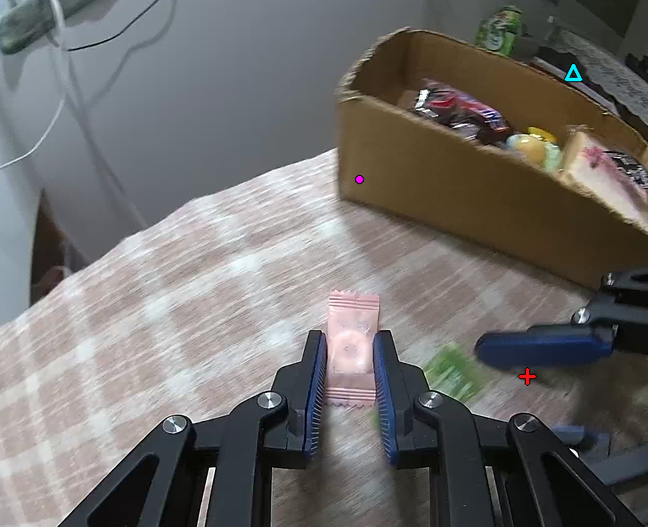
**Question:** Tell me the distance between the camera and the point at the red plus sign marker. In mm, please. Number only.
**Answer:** 117

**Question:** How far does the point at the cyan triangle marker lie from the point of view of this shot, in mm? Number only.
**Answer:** 665

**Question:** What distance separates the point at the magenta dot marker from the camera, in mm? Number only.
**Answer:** 153

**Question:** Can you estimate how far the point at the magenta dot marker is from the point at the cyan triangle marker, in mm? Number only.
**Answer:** 1156

